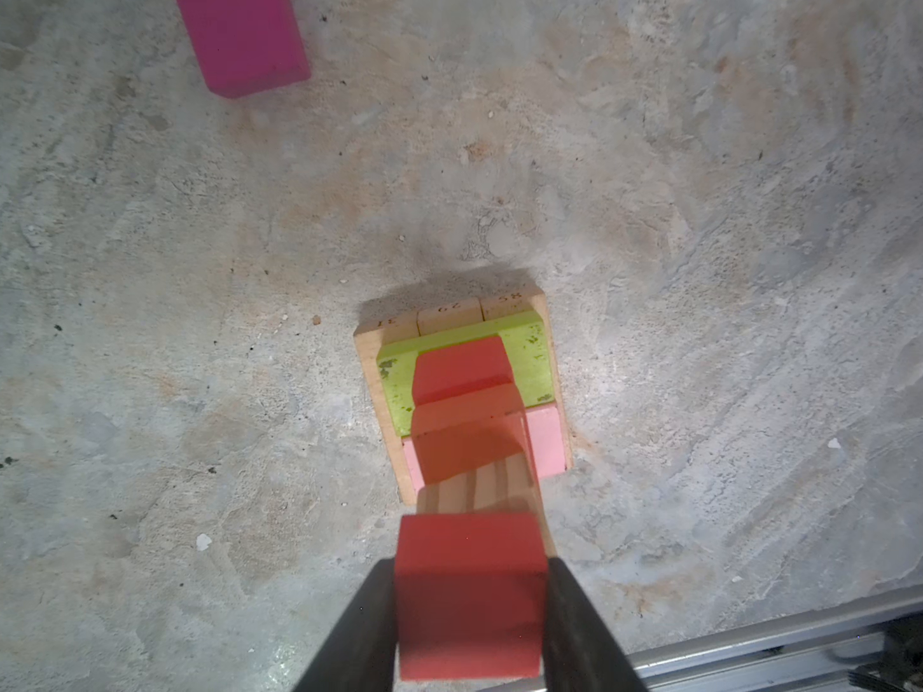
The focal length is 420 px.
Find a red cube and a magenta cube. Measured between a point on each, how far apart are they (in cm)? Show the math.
Red cube: pixel (469, 595), depth ≈ 8.4 cm
Magenta cube: pixel (237, 21), depth ≈ 12.9 cm
Offset in the image plane ≈ 15.3 cm
Depth offset = 12.9 - 8.4 = 4.5 cm
Distance = √(offset in the image plane² + depth offset²) = √(15.3² + 4.5²) = 15.9 cm
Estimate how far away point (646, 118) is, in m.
0.158
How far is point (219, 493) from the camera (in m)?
0.193
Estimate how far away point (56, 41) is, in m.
0.139
